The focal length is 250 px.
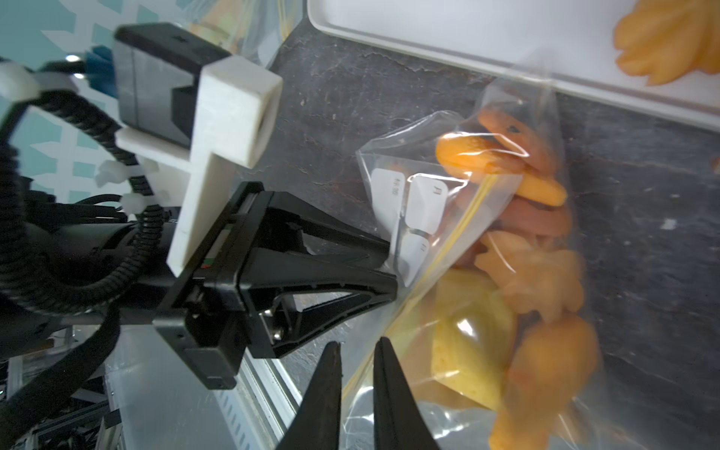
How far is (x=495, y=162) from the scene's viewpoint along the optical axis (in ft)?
0.36

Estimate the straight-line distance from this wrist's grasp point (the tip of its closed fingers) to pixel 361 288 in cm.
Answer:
4.2

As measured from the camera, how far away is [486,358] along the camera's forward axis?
0.360 ft

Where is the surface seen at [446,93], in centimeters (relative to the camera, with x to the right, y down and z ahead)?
(6.0, -7.5, 16.3)

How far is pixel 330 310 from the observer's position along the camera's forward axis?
14.5cm

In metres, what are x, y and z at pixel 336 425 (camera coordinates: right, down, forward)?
(-0.004, 0.052, 0.068)

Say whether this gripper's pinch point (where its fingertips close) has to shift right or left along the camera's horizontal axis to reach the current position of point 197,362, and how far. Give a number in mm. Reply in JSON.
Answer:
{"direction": "left", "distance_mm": 70}

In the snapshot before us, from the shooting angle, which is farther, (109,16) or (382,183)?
(109,16)

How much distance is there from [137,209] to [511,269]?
16.9 cm

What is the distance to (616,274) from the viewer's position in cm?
11.3

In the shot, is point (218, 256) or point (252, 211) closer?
point (218, 256)

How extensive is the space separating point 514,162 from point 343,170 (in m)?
0.13

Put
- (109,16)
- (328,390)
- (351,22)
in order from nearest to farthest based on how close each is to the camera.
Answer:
(328,390)
(351,22)
(109,16)

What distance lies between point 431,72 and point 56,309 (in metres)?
0.22

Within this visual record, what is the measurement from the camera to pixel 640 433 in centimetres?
10.7

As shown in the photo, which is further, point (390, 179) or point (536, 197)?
point (390, 179)

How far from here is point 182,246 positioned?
0.10 meters

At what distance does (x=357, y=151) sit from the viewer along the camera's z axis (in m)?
0.20

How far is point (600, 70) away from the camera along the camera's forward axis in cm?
11.8

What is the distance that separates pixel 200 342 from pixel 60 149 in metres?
0.61

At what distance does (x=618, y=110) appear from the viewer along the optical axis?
115 millimetres

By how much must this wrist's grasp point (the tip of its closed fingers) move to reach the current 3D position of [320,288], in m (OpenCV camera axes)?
(-0.017, -0.018, 0.031)

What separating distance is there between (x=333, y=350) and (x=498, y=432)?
0.264 ft

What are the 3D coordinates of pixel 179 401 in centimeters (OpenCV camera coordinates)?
(-26.0, 25.4, 37.5)

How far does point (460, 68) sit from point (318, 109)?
0.407ft

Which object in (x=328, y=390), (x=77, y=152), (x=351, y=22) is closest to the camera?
(x=328, y=390)

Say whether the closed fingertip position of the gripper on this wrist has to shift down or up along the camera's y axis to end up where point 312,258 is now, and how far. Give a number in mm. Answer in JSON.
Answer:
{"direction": "up", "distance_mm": 32}
